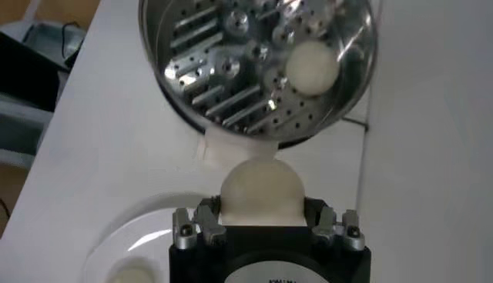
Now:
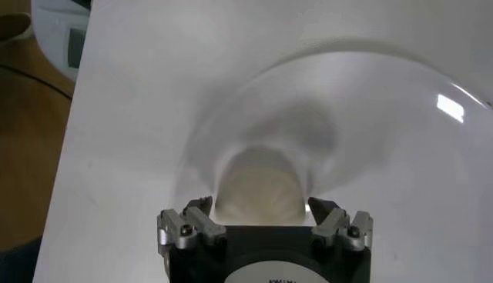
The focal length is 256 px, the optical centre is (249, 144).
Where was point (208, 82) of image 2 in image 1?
[104, 216]
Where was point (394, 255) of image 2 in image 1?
out of view
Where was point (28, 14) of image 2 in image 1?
out of view
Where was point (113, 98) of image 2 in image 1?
[37, 226]
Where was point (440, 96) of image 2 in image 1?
hidden
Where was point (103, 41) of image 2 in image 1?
[35, 189]
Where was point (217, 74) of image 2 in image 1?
[110, 212]
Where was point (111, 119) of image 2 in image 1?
[33, 241]
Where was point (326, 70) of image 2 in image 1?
[170, 215]
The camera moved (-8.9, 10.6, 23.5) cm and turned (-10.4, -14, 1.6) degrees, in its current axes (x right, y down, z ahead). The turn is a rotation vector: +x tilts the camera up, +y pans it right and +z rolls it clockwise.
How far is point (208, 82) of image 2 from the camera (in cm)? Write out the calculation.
Same point in image 1: (104, 216)
Lens distortion: small
Corrected for the turn = (104, 216) rotated by (10.4, 14, -1.6) degrees = (182, 166)
Shift in y = 166 - 82 = 84 px
Pixels from centre = 166 - 144 = 22 px
Depth = (focal length · move down - pixels from centre · move ahead) / shift = (256 · 10.6 - 22 · 23.5) / 84 = (2713.6 - 517) / 84 = 2196.6 / 84 = 26.1 cm
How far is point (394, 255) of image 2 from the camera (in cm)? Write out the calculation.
Same point in image 1: out of view, so can't triangulate
Estimated depth ≈ 23.5 cm
